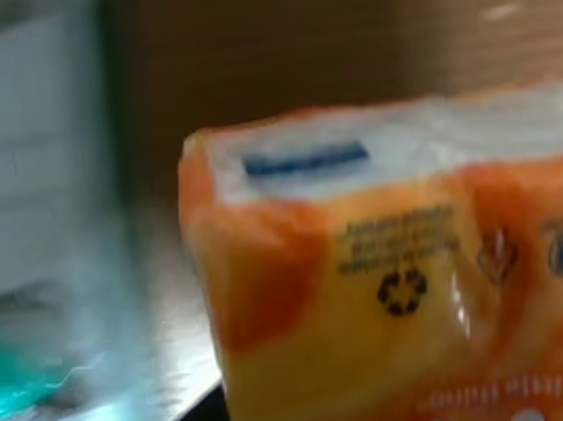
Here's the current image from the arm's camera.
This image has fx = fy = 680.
From the camera, how far is the point at (225, 208) (m)?
roughly 0.061m

Which lies at the greater depth: the point at (150, 71) or the point at (262, 276)?
the point at (150, 71)

How far does the camera sit from the point at (88, 15) (m)?
roughly 0.121m

What's the camera depth reading for the point at (163, 67) (m)?
roughly 0.129m

Give me the depth of the point at (377, 366). Answer in m.
roughly 0.063m

The point at (262, 276) and the point at (202, 198): distance (m)?
roughly 0.010m

